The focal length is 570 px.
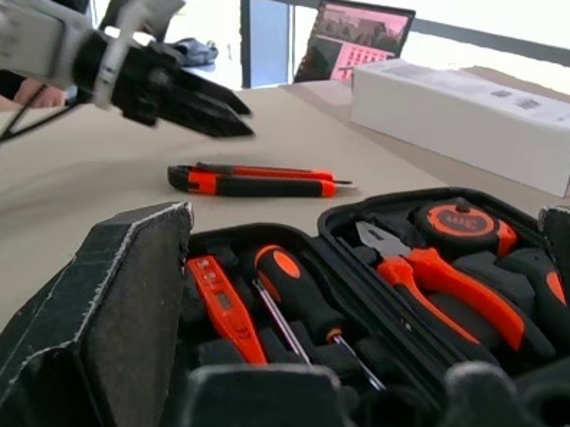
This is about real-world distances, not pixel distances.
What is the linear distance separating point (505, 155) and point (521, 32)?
0.619 m

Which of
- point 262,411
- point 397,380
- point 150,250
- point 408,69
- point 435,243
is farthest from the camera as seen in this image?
point 408,69

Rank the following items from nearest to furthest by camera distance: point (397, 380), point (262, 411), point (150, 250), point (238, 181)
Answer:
1. point (262, 411)
2. point (150, 250)
3. point (397, 380)
4. point (238, 181)

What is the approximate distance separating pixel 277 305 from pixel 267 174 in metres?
0.185

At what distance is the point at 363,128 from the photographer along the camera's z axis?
626 mm

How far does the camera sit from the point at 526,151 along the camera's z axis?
48.9cm

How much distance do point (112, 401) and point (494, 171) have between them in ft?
1.652

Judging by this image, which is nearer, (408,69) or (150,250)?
(150,250)

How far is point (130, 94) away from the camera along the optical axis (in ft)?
1.435

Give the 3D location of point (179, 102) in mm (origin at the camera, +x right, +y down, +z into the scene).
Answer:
(-81, -87, 453)

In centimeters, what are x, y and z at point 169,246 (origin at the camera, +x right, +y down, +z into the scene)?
(-1.8, 0.5, 9.3)

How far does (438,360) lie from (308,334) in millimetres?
64

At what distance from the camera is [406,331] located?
27.0 cm

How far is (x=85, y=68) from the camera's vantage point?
1.398 ft

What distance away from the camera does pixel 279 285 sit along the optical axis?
1.026ft

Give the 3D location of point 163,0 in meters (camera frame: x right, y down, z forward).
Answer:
(-0.090, -0.161, 0.433)

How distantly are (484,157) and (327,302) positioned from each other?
0.943 feet

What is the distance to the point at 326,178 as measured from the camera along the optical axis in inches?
18.70

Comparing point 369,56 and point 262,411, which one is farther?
point 369,56

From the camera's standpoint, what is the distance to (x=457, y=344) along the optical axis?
0.262 metres

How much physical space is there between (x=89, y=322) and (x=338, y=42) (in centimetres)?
120.4

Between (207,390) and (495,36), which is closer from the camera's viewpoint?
(207,390)

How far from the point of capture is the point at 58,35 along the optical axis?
411mm
